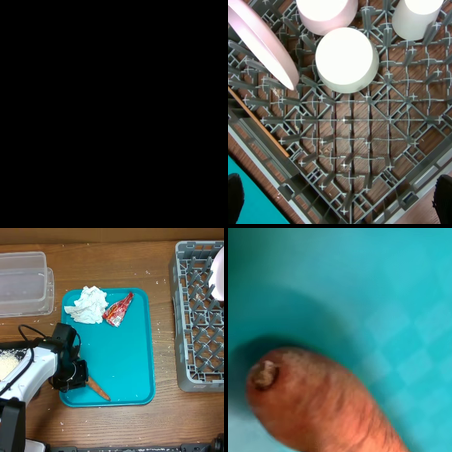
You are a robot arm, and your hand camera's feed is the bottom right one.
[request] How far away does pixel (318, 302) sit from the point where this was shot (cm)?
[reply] 8.9 cm
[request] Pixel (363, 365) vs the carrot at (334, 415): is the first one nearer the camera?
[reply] No
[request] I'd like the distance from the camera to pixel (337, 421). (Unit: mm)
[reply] 82 mm
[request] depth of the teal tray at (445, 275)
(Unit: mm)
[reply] 101 mm
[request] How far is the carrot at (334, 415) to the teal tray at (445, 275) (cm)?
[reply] 5.4 cm
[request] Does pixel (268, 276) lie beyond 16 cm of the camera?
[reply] No
